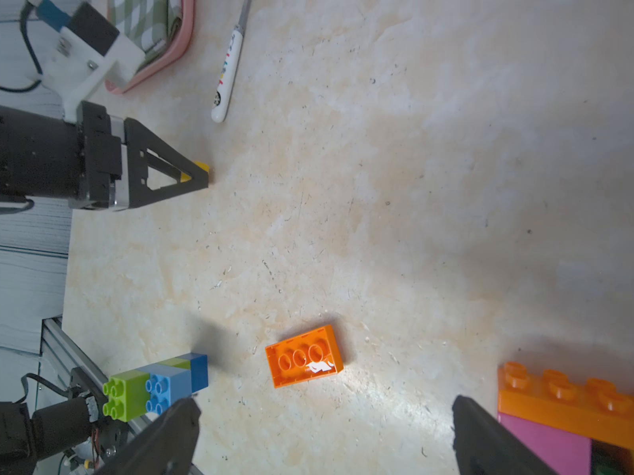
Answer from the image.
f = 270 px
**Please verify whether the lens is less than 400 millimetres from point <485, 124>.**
yes

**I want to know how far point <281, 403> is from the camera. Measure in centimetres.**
about 22.2 centimetres

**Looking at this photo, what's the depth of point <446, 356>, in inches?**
about 6.1 inches

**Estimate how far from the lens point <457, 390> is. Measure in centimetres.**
about 15.1 centimetres

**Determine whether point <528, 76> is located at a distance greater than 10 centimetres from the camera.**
yes

